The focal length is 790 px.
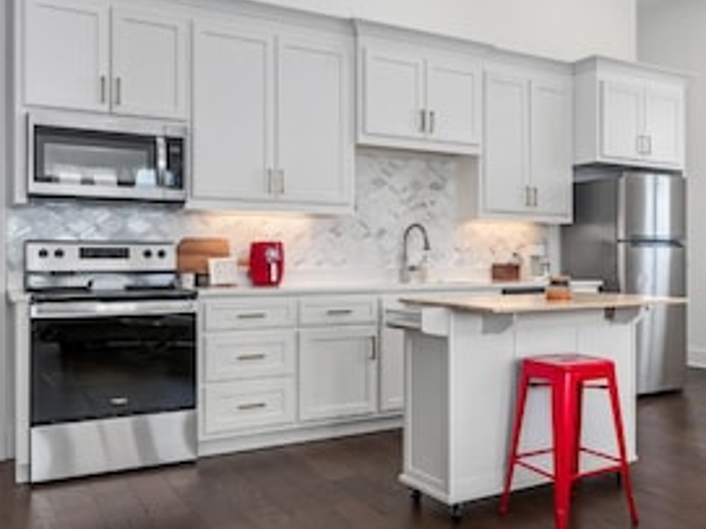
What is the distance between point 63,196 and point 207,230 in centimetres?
86

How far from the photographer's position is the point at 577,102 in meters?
5.83

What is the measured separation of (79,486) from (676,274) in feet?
13.9

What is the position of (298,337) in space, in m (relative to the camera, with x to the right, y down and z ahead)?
(-0.28, 0.41, 4.58)

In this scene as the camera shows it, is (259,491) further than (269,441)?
No

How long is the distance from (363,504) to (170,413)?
4.21 ft

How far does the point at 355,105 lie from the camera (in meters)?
4.99

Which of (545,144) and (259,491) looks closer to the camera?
(259,491)

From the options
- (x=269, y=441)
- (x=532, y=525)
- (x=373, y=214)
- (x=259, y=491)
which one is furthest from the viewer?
(x=373, y=214)

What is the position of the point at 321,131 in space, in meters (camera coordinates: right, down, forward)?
(-0.16, -0.81, 4.91)

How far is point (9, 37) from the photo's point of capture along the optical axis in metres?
4.43

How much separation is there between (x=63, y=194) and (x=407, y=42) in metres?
2.25

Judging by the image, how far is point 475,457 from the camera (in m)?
3.25

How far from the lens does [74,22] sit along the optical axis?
434 centimetres

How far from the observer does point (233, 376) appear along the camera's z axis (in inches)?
174

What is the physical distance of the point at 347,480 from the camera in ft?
12.6

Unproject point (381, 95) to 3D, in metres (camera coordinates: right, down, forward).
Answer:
(0.21, -1.08, 5.05)

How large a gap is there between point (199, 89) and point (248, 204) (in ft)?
2.25

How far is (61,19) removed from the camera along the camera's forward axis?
432 centimetres

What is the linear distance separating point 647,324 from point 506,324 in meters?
2.69

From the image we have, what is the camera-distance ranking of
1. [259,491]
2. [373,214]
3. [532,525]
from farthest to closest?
[373,214]
[259,491]
[532,525]

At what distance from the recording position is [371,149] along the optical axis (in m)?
5.39
